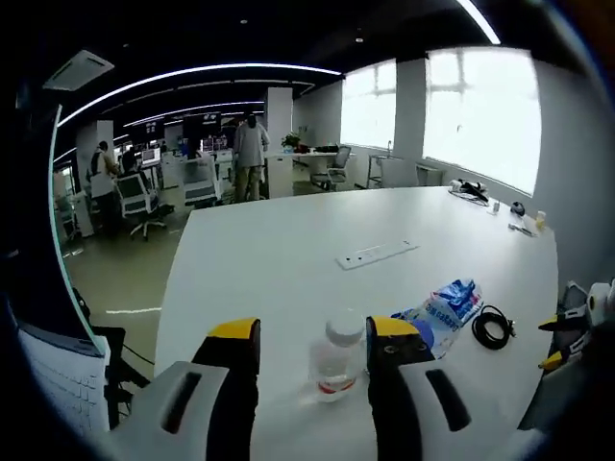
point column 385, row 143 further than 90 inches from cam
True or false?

true

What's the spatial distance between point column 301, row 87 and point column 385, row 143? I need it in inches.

143.4 inches

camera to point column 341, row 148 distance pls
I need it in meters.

3.122 meters

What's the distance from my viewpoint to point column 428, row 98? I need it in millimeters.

2202 millimeters

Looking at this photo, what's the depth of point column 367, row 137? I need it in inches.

147.8 inches

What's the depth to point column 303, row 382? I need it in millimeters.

234 millimeters

